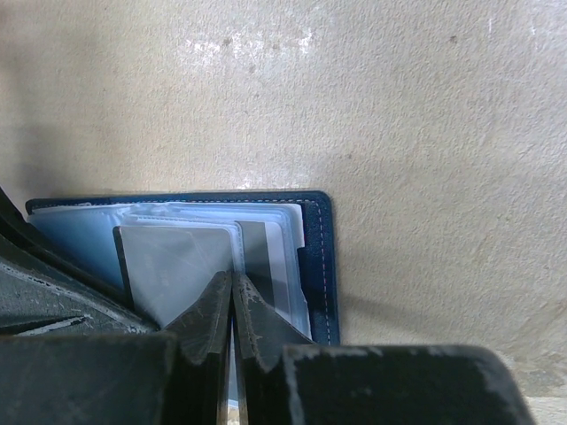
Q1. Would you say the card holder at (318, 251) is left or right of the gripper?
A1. right

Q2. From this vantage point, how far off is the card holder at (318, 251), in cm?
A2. 13.9

